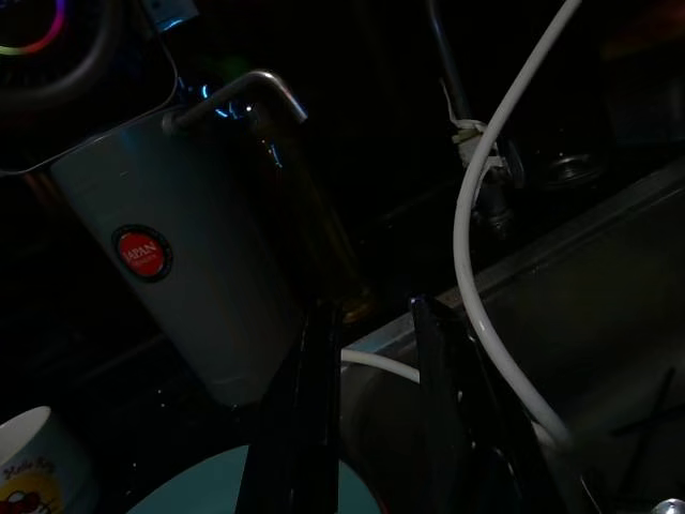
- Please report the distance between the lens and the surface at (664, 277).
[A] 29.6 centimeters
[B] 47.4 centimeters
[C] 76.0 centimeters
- [B]
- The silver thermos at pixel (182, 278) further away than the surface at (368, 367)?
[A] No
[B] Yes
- [A]
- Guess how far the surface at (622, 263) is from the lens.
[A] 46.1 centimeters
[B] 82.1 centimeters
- [A]
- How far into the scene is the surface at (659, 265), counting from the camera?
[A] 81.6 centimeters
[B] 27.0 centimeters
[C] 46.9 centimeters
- [C]
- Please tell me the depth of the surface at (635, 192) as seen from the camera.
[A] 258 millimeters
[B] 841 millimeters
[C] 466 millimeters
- [C]
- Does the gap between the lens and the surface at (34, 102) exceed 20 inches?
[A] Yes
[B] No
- [B]
